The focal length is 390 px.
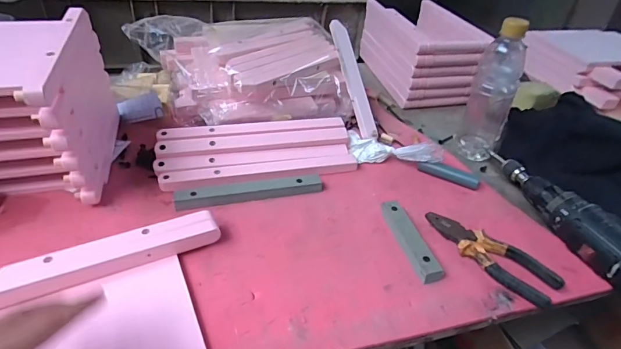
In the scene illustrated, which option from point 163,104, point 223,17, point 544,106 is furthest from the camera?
point 223,17

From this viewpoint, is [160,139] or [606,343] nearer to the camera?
[160,139]

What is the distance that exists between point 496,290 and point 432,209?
0.401 feet

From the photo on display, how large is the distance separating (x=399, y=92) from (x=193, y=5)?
0.449m

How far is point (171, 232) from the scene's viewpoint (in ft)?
1.293

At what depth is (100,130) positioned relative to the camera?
0.480 m

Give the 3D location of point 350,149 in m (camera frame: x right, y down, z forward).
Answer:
(0.057, -0.036, 0.547)

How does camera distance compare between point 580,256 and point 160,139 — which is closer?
point 580,256

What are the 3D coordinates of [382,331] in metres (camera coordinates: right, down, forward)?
(0.063, 0.138, 0.344)

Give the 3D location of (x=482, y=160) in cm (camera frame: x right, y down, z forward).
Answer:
(25.0, -2.0, 56.5)

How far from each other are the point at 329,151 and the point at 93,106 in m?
0.296

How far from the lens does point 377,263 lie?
40.6 cm

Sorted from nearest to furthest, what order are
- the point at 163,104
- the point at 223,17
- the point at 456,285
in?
1. the point at 456,285
2. the point at 163,104
3. the point at 223,17

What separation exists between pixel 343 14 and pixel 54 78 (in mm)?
676

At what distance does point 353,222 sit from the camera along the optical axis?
17.73 inches

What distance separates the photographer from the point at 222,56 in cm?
56.4

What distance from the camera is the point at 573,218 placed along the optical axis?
419 millimetres

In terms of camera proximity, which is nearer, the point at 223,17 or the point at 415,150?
the point at 415,150

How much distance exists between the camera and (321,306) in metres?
0.364

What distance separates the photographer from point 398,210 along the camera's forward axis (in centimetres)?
44.9

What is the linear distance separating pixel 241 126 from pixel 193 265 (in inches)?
8.20

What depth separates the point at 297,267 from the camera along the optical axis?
400mm

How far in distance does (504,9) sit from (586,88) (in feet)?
3.995
